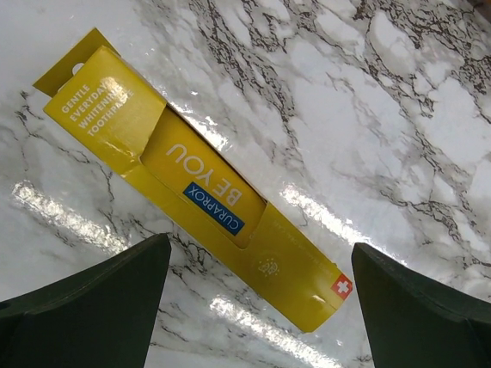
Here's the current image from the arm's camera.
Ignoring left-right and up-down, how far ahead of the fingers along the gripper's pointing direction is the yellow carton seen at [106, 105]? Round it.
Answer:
4 cm.
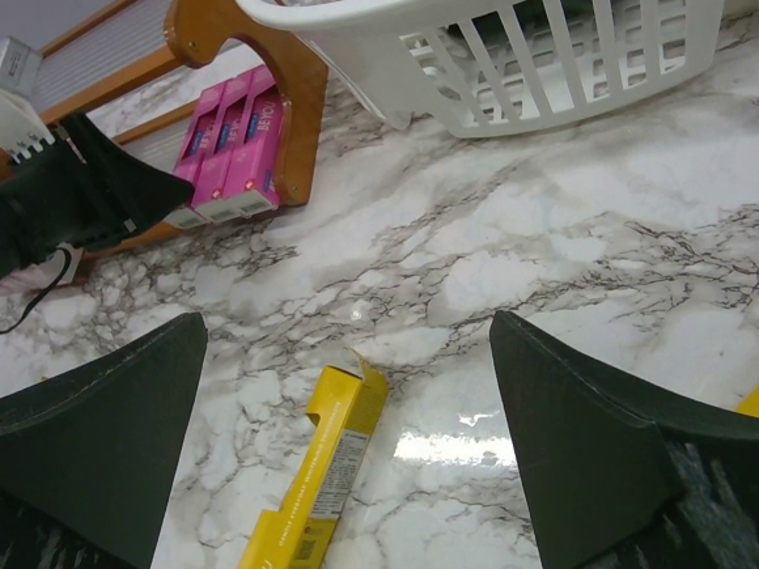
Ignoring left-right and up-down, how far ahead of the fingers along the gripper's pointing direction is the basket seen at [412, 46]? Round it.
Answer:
21 cm.
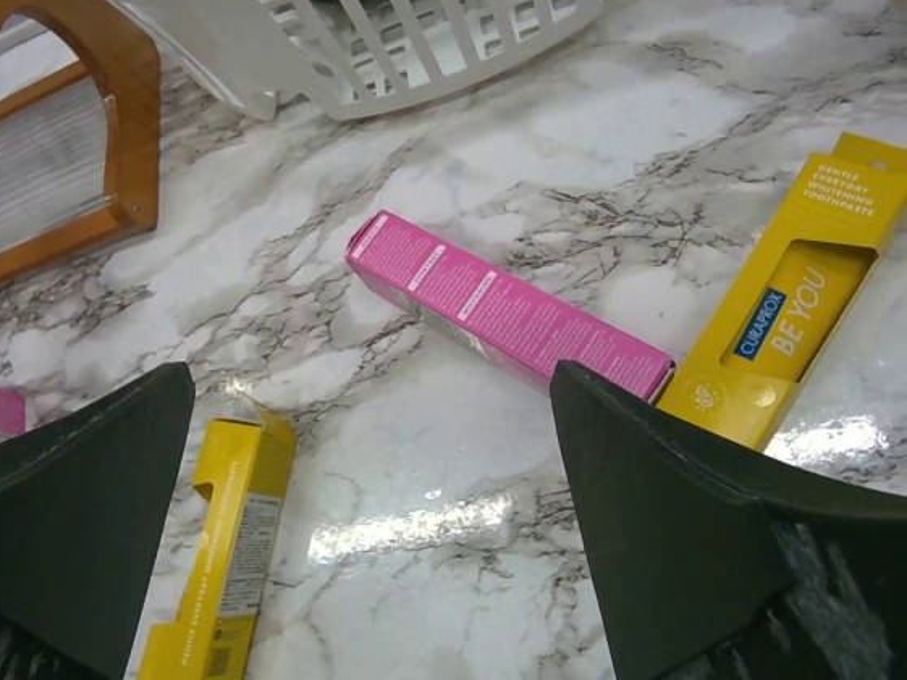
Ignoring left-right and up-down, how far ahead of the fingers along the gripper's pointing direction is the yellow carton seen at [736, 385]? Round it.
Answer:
4 cm.
